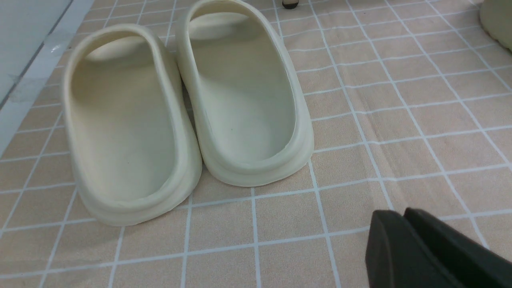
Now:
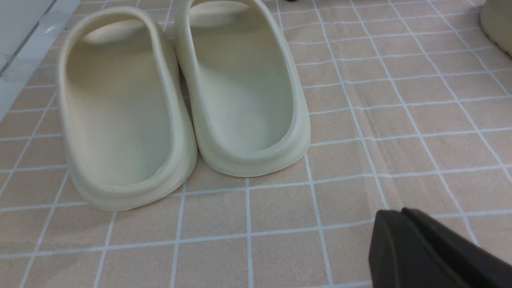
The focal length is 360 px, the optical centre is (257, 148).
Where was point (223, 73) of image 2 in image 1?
[225, 84]
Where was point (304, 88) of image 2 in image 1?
[305, 94]
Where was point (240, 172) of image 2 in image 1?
[244, 182]
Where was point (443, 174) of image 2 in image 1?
[448, 175]
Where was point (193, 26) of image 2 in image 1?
[193, 39]
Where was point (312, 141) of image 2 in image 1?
[315, 148]
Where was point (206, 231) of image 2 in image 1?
[213, 242]
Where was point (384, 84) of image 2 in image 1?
[386, 87]
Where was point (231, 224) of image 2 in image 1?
[238, 234]
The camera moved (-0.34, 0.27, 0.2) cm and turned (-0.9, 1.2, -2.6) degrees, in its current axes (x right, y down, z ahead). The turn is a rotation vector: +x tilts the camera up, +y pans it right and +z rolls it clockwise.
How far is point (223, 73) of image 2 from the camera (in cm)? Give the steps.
Match in image 1: (225, 84)
Lens distortion: small
With the camera's turn undone = (225, 84) rotated by (0.9, -1.2, 2.6) degrees = (220, 76)
Shift in x = 220 - 223 = -3 px, too small to triangulate
Estimated depth ~ 34.4 cm
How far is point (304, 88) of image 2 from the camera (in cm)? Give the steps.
Match in image 1: (305, 94)
Lens distortion: small
With the camera's turn undone = (305, 94) rotated by (0.9, -1.2, 2.6) degrees = (300, 90)
Shift in x = 300 - 304 = -4 px, too small to triangulate
Estimated depth ~ 34.8 cm
